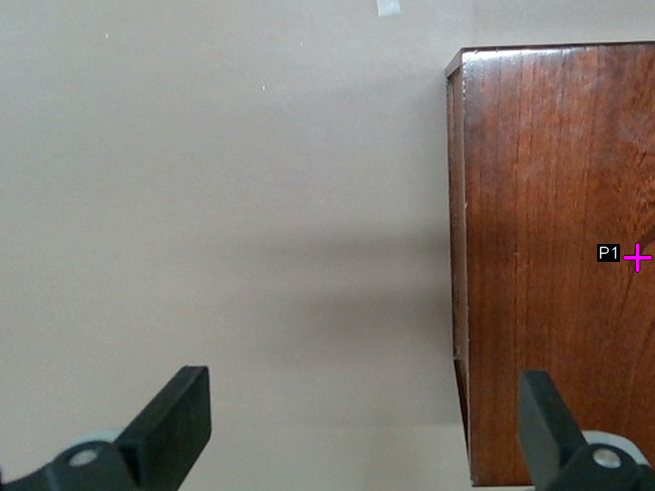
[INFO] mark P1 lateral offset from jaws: right 19 centimetres
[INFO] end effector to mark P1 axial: 22 centimetres
